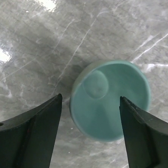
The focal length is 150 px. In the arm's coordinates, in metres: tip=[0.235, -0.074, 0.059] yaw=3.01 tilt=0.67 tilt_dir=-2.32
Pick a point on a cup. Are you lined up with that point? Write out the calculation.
Cup: pixel (110, 99)
Going straight down, the gripper lands at: (75, 82)
Gap right in the image: about 0.045 m
Gap up in the image: about -0.027 m
Image right, in the arm's axes = (cos(yaw), sin(yaw)) = (cos(3.01), sin(3.01)) = (-0.991, 0.131)
Image up, in the arm's axes = (-sin(yaw), cos(yaw)) = (-0.131, -0.991)
Move = gap right * image right + gap up * image up = 0.045 * (-0.991, 0.131) + (-0.027) * (-0.131, -0.991) = (-0.041, 0.033) m
Goal = tip + move = (0.235, -0.074) + (-0.041, 0.033) = (0.194, -0.041) m
Distance to move = sqrt((-0.041)^2 + 0.033^2) = 0.053 m
Lined up (within 0.02 m)? 0.053 >= 0.02, so no
